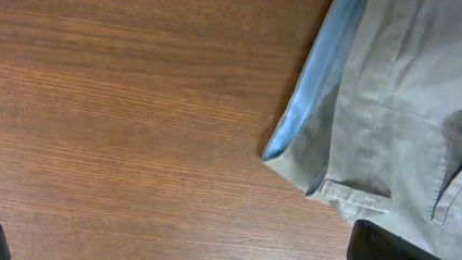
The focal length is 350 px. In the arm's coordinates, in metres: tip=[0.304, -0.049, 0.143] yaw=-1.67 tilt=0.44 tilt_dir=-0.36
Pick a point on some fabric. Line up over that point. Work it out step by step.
Fabric: at (423, 174)
Where the gripper would land: (154, 157)
Gap right in the image ≈ 0.212 m
Gap up in the image ≈ -0.015 m
Image right, in the arm's axes = (cos(yaw), sin(yaw)) = (cos(-1.67), sin(-1.67)) = (-0.099, -0.995)
Image up, in the arm's axes = (-sin(yaw), cos(yaw)) = (0.995, -0.099)
Move = gap right × image right + gap up × image up = 0.212 × (-0.099, -0.995) + (-0.015) × (0.995, -0.099) = (-0.036, -0.209) m
Target = tip + move = (0.304, -0.049) + (-0.036, -0.209) = (0.268, -0.258) m
Distance to move = √((-0.036)² + (-0.209)²) = 0.212 m
Lined up before moving (within 0.02 m)? 0.212 ≥ 0.02, so no
